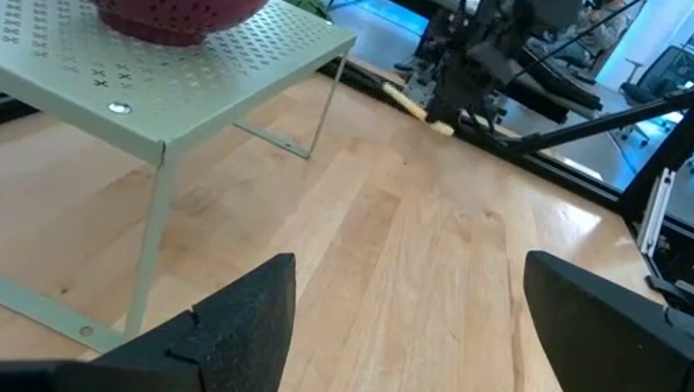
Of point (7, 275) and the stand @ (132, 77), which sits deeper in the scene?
Point (7, 275)
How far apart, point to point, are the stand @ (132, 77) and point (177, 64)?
About 35 millimeters
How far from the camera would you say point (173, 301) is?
About 310 millimeters
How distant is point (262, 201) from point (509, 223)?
About 333 millimeters
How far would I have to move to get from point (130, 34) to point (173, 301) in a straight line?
About 174 millimeters
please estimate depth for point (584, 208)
About 719 millimeters
